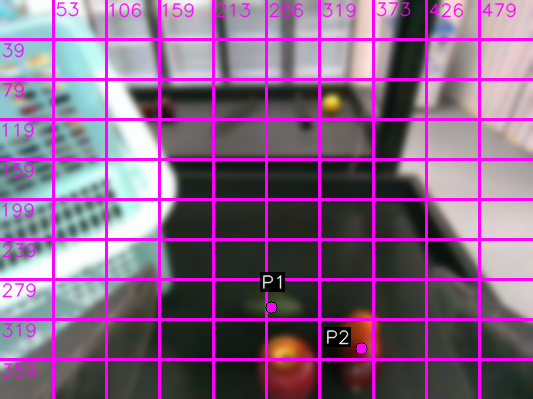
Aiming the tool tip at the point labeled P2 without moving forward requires 0.12 metres to the right and 0.33 metres down.
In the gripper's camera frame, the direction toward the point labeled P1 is down.
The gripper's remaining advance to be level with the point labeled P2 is 0.22 metres.
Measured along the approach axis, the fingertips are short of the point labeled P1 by 0.30 metres.
